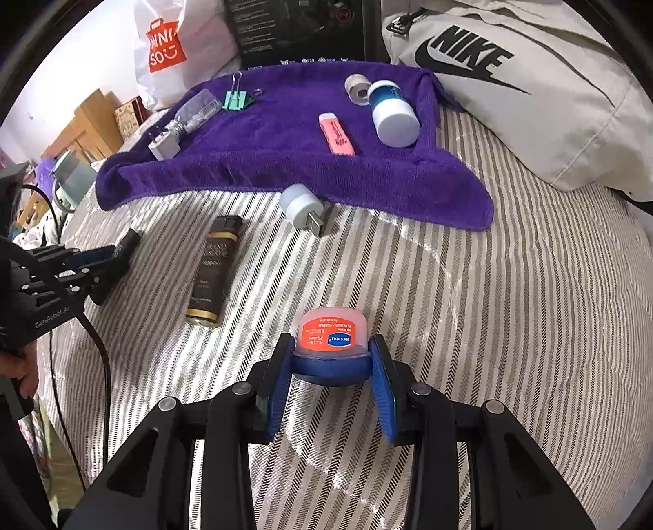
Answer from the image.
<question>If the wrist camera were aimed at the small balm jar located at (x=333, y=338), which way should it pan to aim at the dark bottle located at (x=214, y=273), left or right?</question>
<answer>left</answer>
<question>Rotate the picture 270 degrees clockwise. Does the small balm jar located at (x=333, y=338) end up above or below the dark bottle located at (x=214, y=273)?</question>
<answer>above</answer>
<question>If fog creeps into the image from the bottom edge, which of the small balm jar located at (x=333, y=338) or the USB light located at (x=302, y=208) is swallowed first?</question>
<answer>the small balm jar</answer>
